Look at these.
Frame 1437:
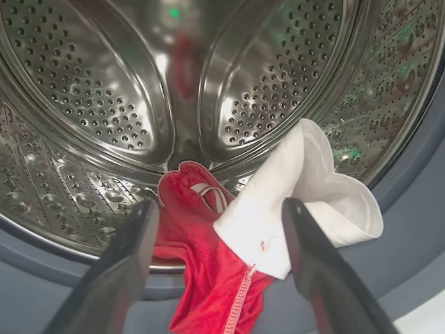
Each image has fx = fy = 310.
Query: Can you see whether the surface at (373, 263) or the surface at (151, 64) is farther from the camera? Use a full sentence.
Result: Comparing how far the surface at (373, 263) and the surface at (151, 64) are from the camera, the farther is the surface at (151, 64).
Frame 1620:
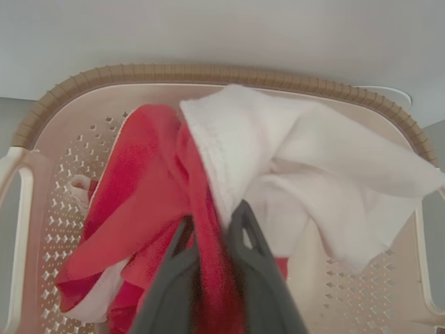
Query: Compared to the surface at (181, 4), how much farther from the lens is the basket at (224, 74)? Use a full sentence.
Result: The range offset of the basket at (224, 74) beyond the surface at (181, 4) is 0.062 m.
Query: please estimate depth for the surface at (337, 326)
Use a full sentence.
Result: The surface at (337, 326) sits 0.250 m from the camera.
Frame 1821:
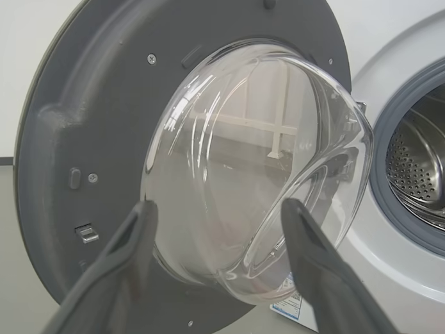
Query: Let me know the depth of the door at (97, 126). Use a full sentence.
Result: The estimated depth of the door at (97, 126) from the camera is 0.239 m.
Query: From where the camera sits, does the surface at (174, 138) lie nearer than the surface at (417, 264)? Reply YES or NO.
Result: YES
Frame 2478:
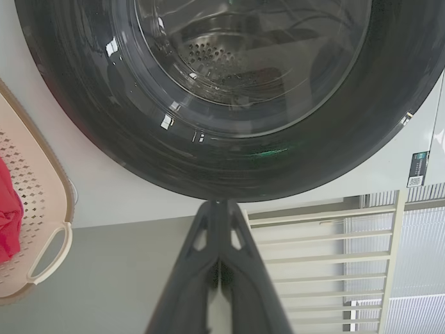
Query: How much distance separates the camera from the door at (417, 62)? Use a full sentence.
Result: From where the picture was taken, the door at (417, 62) is about 0.361 m away.
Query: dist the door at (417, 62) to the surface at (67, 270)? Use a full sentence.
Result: Measured in 3D, the distance from the door at (417, 62) to the surface at (67, 270) is 0.777 m.
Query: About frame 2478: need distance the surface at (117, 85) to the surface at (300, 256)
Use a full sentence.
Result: Measured in 3D, the distance from the surface at (117, 85) to the surface at (300, 256) is 1.809 m.
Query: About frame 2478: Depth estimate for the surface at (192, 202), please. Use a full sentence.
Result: The distance from the camera to the surface at (192, 202) is 0.570 m.
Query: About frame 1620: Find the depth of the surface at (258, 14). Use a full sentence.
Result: The range from the camera to the surface at (258, 14) is 0.202 m.
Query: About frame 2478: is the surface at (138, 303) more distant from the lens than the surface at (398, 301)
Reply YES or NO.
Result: NO
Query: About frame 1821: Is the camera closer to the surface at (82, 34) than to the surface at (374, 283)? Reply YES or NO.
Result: YES
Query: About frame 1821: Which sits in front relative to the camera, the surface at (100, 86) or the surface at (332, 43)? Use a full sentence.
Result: Of the surface at (332, 43) and the surface at (100, 86), the one nearer the lens is the surface at (100, 86).
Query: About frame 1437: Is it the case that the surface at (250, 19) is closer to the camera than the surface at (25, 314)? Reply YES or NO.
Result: NO
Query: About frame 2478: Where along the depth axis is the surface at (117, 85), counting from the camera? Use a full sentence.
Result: Measured from the camera, the surface at (117, 85) is 0.429 m away.
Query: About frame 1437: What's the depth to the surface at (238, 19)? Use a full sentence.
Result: Judging by eye, the surface at (238, 19) is 0.428 m from the camera.
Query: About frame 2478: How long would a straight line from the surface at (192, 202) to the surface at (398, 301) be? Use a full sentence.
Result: The Euclidean distance from the surface at (192, 202) to the surface at (398, 301) measures 2.301 m.
